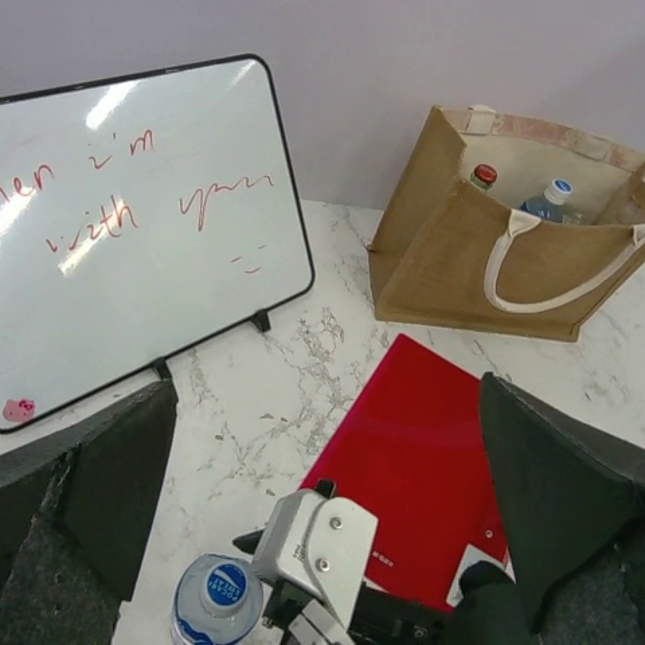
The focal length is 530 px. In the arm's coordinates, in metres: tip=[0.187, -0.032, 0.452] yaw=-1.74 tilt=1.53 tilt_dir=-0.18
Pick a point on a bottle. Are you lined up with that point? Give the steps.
Bottle: pixel (218, 604)
Going straight down, the gripper lands at: (212, 621)
Error right in the picture ≈ -0.009 m
Error up in the picture ≈ -0.018 m (measured in the arm's xy plane; from this camera angle, the point appears above the landing spot)
Picture right, in the arm's axes = (cos(yaw), sin(yaw)) = (cos(-1.74), sin(-1.74)) = (-0.168, -0.986)
Picture up, in the arm's axes = (-sin(yaw), cos(yaw)) = (0.986, -0.168)
Move = error right × picture right + error up × picture up = -0.009 × (-0.168, -0.986) + (-0.018) × (0.986, -0.168) = (-0.016, 0.012) m
New position = tip + move = (0.187, -0.032) + (-0.016, 0.012) = (0.171, -0.020) m
Length of the move = √((-0.016)² + 0.012²) = 0.02000 m
Lined up (within 0.02 m)? 0.02000 ≥ 0.02, so no
